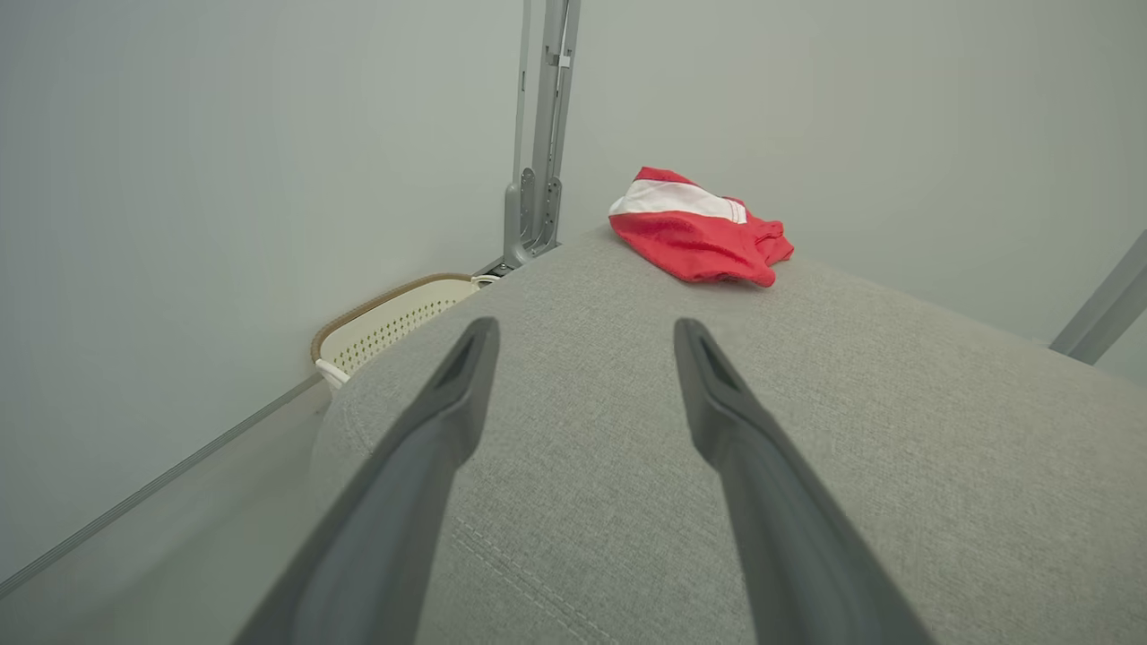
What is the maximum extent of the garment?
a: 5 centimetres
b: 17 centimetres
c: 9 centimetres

b: 17 centimetres

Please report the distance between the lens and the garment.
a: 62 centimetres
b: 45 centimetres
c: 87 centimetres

b: 45 centimetres

